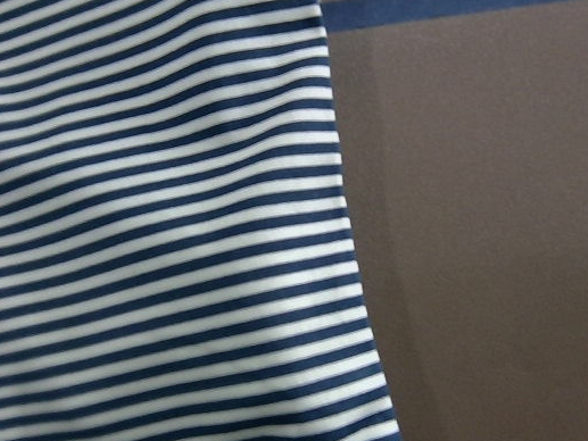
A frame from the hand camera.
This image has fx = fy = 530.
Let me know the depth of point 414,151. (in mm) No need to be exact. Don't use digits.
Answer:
one hundred sixty millimetres
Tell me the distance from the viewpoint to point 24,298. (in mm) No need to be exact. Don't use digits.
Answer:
one hundred fifty millimetres
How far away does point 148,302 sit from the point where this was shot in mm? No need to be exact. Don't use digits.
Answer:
one hundred forty-three millimetres
